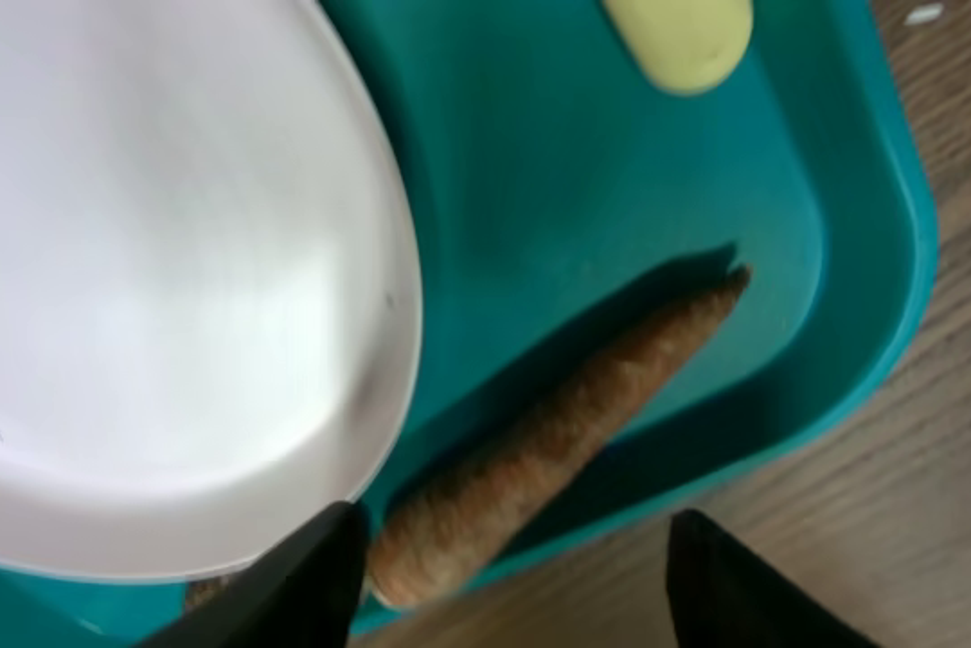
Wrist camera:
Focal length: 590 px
Comparing distances from the fingertips to the teal tray at x=597, y=188 and to the plate at x=182, y=267, the shorter one belongs to the teal tray.
